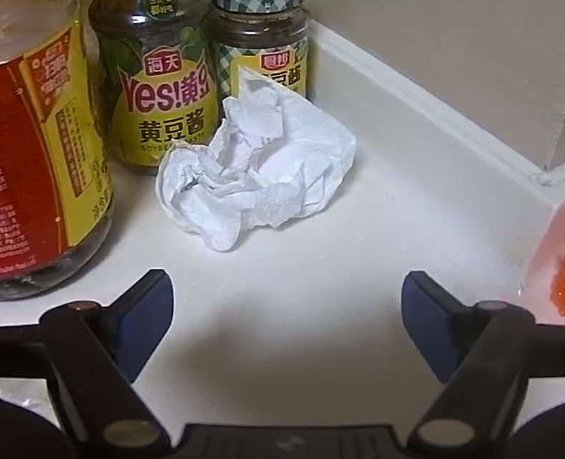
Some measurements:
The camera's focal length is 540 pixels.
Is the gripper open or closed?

Open

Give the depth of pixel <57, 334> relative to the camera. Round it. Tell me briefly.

In camera coordinates, pixel <57, 334> has a depth of 9 centimetres.

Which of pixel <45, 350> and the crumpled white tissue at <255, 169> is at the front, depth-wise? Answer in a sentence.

Between pixel <45, 350> and the crumpled white tissue at <255, 169>, the one closer to the camera is pixel <45, 350>.

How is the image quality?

The image is a little soft and grainy, but objects are easy to make out.

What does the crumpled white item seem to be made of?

Tissue paper

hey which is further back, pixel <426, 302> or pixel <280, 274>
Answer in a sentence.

Between pixel <280, 274> and pixel <426, 302>, the one that lies farther from the camera is pixel <280, 274>.

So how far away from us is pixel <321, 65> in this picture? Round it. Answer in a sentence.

The distance from the camera to pixel <321, 65> comes out to 33 centimetres.

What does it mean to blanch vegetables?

Boil briefly, then cool quickly

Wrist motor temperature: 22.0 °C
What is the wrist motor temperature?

22.0 °C

